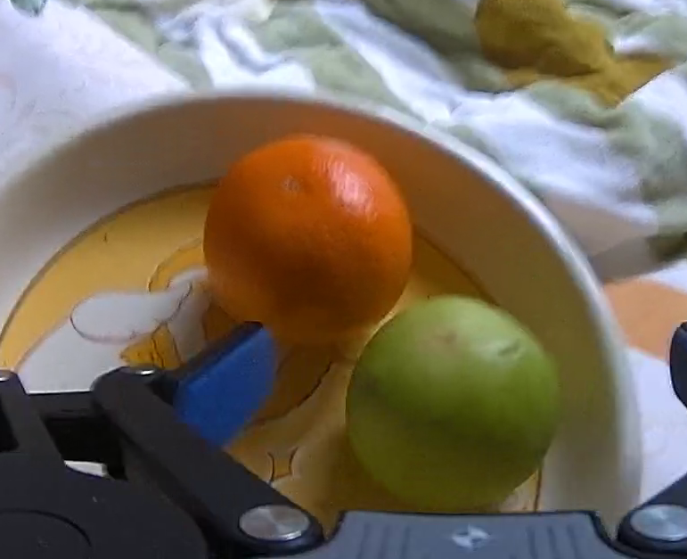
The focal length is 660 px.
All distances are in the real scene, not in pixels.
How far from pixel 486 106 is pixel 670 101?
14.7 cm

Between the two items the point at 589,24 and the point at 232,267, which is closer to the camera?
the point at 232,267

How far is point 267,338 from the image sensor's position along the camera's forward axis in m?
0.134

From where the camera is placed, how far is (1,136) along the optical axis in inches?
9.09

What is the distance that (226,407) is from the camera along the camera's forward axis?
0.387 ft

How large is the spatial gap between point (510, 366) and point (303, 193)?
6.6cm

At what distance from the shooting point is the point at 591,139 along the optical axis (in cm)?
41.2

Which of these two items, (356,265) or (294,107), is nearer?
(356,265)

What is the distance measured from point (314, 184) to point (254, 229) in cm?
1.9

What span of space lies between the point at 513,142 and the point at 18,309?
0.331m

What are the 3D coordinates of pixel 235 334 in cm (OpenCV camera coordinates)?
(-2.1, 1.1, 13.0)

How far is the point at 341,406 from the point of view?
0.604 feet

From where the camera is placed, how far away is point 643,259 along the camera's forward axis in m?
0.435

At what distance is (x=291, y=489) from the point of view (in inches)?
6.74

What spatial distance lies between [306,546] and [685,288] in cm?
42.7

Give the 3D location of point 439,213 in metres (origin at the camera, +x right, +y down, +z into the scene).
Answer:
(0.030, -0.020, 0.203)

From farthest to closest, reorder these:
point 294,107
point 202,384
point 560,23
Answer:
point 560,23 > point 294,107 > point 202,384

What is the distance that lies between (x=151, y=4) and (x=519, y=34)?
1.091 feet

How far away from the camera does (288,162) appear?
17.2 centimetres

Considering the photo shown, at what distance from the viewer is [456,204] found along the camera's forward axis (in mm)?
199

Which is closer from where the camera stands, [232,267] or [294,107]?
[232,267]

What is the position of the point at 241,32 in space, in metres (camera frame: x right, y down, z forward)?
(-0.093, -0.206, 0.536)

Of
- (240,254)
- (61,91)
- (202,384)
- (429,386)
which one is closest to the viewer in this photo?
(202,384)
